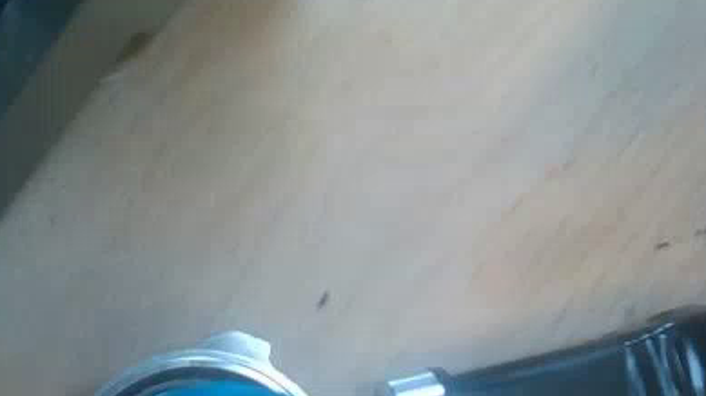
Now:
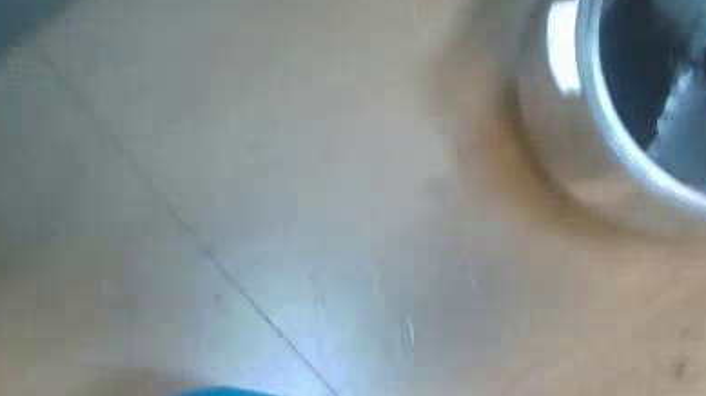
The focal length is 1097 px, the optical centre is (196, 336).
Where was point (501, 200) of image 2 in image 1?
out of view
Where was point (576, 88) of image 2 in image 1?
out of view
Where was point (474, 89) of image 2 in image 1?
out of view
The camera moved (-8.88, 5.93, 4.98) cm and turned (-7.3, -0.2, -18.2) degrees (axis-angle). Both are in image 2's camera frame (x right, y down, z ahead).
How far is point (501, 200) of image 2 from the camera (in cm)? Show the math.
Same point in image 1: out of view, so can't triangulate
Estimated depth: about 20.7 cm
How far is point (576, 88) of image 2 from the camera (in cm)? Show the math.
Same point in image 1: out of view, so can't triangulate
Estimated depth: about 18.3 cm
